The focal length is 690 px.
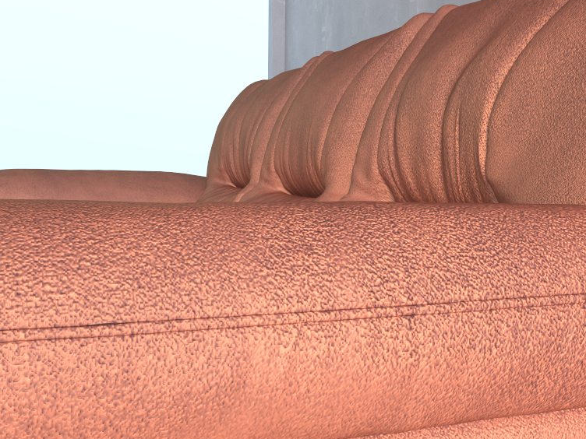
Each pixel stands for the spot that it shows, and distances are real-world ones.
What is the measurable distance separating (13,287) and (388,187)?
0.90 m

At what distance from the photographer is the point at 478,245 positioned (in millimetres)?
427

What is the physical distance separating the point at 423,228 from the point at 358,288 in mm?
70

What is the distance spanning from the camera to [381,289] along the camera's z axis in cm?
39

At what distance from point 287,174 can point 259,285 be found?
124 cm

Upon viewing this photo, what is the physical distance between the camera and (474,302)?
41 cm

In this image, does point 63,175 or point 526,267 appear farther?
point 63,175

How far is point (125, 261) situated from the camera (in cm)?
35

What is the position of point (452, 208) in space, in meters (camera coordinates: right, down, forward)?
(0.10, -0.01, 0.46)

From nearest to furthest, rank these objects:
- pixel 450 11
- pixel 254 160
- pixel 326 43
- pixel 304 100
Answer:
pixel 450 11 → pixel 304 100 → pixel 254 160 → pixel 326 43

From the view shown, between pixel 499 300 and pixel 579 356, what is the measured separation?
0.24ft

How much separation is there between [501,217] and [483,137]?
0.45 m

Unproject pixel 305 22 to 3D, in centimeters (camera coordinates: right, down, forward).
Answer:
(8, -125, 442)

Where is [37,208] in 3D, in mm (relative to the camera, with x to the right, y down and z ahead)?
(-142, -6, 380)

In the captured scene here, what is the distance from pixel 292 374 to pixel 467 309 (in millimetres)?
112

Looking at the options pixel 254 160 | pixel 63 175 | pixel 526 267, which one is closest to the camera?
pixel 526 267

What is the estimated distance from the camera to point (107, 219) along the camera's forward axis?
38cm

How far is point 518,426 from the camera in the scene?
46 cm

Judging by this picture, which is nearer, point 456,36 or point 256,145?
point 456,36

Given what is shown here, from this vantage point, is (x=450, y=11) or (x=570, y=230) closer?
(x=570, y=230)

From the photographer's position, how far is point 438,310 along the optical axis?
396 mm

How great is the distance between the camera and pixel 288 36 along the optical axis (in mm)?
4716

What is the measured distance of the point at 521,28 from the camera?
882mm
